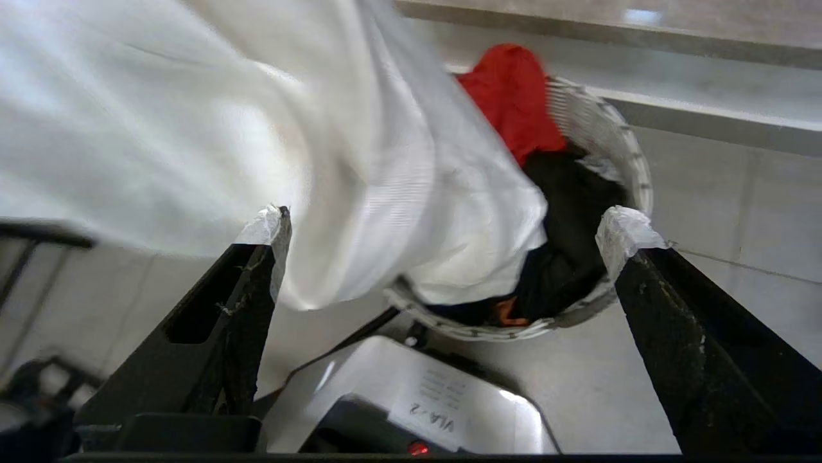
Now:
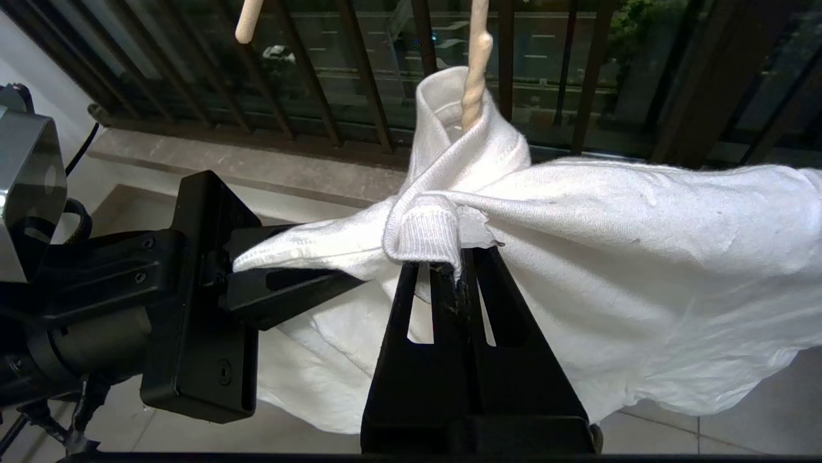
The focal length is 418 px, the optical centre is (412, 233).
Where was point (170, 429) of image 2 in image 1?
[174, 271]
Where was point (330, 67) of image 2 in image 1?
out of view
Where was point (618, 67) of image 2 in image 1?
out of view
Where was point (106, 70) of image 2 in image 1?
out of view
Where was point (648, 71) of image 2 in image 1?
out of view
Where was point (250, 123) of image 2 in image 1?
out of view
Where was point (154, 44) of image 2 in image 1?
out of view
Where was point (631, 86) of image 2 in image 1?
out of view
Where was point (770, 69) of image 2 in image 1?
out of view
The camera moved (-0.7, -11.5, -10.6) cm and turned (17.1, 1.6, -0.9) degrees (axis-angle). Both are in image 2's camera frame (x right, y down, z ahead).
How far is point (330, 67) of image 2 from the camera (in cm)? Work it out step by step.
Same point in image 1: out of view, so can't triangulate
Estimated depth ≈ 78.5 cm
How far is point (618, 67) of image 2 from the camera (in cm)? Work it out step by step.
Same point in image 1: out of view, so can't triangulate
Estimated depth ≈ 61.9 cm
